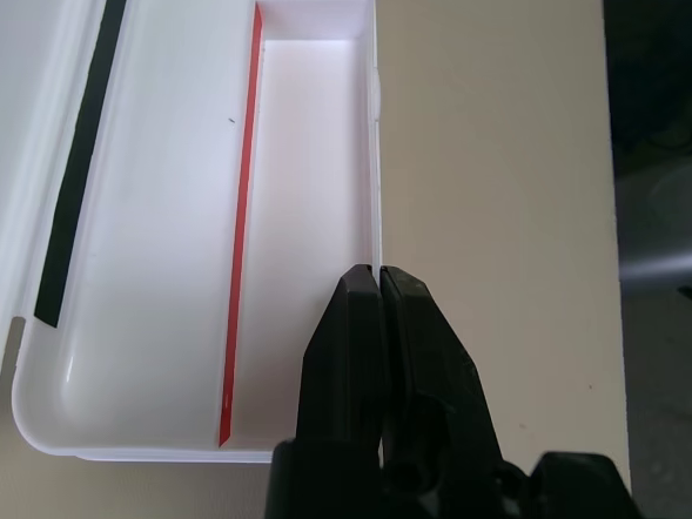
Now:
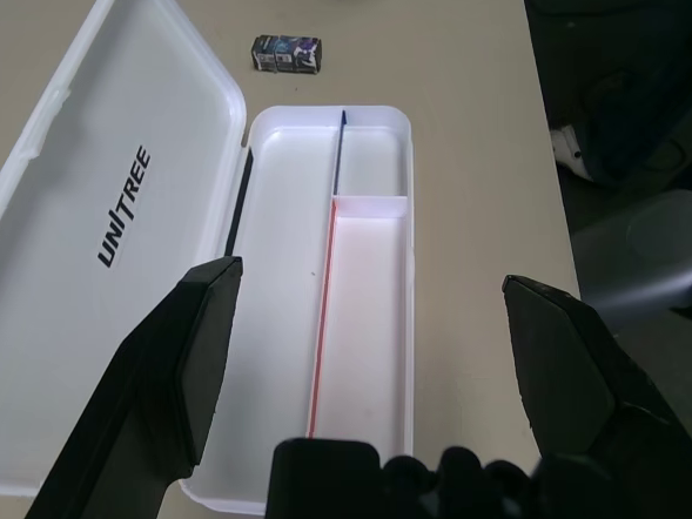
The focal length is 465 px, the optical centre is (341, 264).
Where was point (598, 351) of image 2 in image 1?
on the gripper
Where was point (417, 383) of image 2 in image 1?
hidden
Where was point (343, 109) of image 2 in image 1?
out of view
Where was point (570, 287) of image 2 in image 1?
[613, 235]
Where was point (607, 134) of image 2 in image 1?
[621, 101]
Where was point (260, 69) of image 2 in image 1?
out of view
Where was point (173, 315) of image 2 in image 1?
on the gripper
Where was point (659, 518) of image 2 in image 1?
on the gripper
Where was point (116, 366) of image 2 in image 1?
on the gripper
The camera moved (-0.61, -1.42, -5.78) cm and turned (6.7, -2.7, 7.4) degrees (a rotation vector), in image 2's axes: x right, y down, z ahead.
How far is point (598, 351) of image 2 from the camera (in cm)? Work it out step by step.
Same point in image 1: it moves with the camera, so can't triangulate
Depth by eye ≈ 8.4 cm
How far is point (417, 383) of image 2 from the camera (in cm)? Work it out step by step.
Same point in image 1: hidden, so can't triangulate
Depth by eye ≈ 19.2 cm
